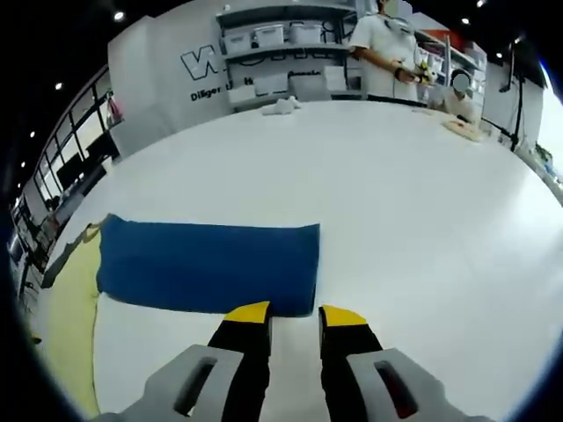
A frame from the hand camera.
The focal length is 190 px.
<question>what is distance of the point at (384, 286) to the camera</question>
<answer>5.6in.</answer>
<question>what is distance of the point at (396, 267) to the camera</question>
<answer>6.0in.</answer>
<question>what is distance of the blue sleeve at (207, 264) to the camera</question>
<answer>6.9in.</answer>
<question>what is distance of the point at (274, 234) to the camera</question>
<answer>7.8in.</answer>
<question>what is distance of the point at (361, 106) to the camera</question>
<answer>26.4in.</answer>
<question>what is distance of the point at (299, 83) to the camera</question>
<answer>57.6in.</answer>
